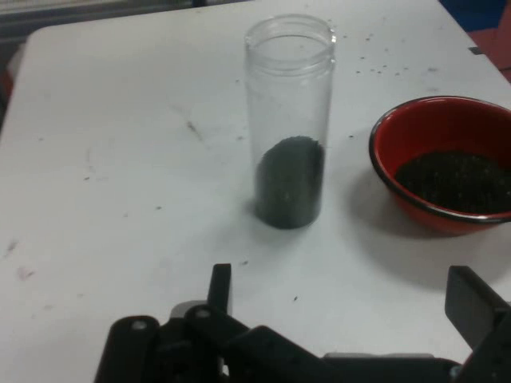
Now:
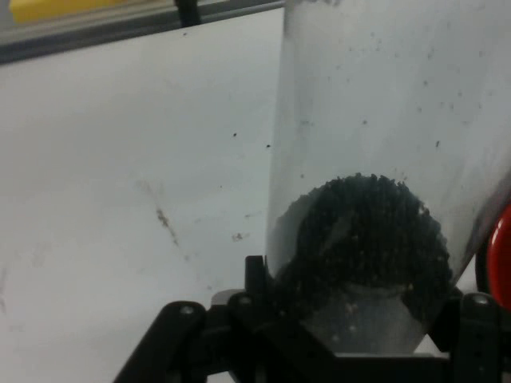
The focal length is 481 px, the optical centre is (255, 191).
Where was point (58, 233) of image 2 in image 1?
[122, 132]
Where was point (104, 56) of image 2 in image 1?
[138, 23]
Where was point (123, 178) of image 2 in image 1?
[162, 103]
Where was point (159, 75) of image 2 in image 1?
[181, 39]
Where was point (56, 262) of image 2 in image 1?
[123, 148]
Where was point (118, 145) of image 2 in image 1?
[156, 83]
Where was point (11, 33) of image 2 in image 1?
[53, 0]
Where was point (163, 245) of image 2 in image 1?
[192, 141]
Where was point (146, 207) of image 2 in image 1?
[179, 120]
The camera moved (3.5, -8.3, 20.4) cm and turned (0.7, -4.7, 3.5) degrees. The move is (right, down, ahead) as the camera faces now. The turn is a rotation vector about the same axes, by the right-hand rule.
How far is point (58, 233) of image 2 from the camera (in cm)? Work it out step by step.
Match in image 1: (122, 132)
Lens distortion: small
With the camera's turn undone = (122, 132) rotated by (-0.7, 4.7, -3.5) degrees = (161, 146)
Shift in x = 161 - 58 = 103 px
Pixels from centre = 161 - 255 = -94 px
Depth = (focal length * move right - pixels from centre * move ahead) / shift = (481 * 3.5 - (-94) * 20.4) / 103 = (1683.5 - (-1917.6)) / 103 = 3601.1 / 103 = 35.0 cm
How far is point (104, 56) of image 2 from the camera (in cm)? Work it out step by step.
Match in image 1: (138, 23)
Lens distortion: small
With the camera's turn undone = (138, 23) rotated by (-0.7, 4.7, -3.5) degrees = (170, 38)
Shift in x = 170 - 104 = 66 px
Pixels from centre = 170 - 255 = -85 px
Depth = (focal length * move right - pixels from centre * move ahead) / shift = (481 * 3.5 - (-85) * 20.4) / 66 = (1683.5 - (-1734)) / 66 = 3417.5 / 66 = 51.8 cm
